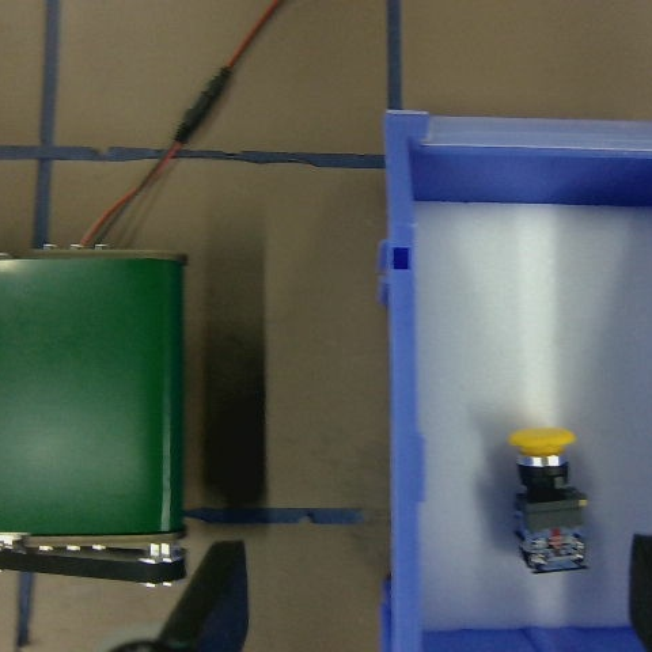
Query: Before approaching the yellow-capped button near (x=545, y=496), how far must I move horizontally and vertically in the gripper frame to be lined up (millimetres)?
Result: 78 mm to the right, 64 mm down.
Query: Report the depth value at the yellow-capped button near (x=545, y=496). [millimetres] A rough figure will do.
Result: 366 mm.
